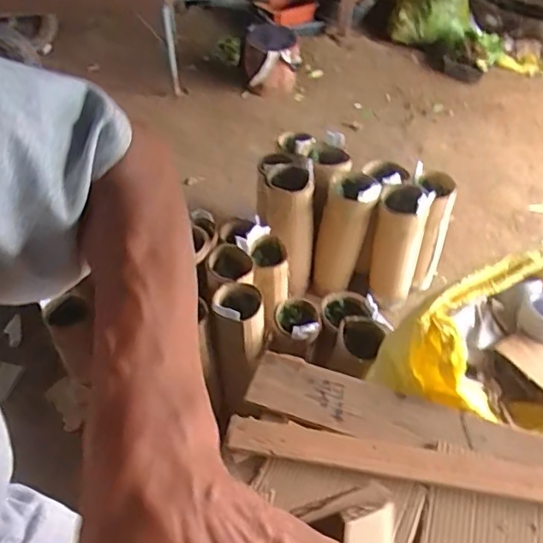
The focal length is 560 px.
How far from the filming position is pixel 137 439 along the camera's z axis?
0.807 ft

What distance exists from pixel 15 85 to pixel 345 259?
4.722 feet

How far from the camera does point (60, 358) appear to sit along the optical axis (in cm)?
162.2

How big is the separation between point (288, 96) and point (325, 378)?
2154mm

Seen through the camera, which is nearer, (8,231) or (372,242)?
(8,231)

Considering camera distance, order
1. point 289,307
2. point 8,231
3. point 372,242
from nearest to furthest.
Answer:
point 8,231 < point 289,307 < point 372,242

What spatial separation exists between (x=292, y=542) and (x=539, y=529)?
574 mm

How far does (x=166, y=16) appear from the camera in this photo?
2.540m

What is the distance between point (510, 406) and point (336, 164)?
3.058 ft

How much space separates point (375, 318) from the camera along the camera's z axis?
136.9 cm

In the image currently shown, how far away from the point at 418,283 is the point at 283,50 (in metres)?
1.359

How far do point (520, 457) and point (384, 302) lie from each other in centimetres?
107.4

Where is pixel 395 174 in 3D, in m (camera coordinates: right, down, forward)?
(0.346, -0.272, 1.563)

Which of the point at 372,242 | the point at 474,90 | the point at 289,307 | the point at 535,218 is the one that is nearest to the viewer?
the point at 289,307

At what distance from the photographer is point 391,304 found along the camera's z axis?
1.839 meters

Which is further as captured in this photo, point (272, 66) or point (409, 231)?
point (272, 66)

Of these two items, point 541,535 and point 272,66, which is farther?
point 272,66

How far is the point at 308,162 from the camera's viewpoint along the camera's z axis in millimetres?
1616

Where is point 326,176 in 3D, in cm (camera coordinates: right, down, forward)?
(16.2, -27.7, 163.3)

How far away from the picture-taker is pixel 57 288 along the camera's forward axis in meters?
0.372

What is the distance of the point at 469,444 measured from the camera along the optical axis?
785 mm

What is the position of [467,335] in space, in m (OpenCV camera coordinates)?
(0.332, 0.108, 0.946)

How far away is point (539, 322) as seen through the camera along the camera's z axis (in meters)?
0.931
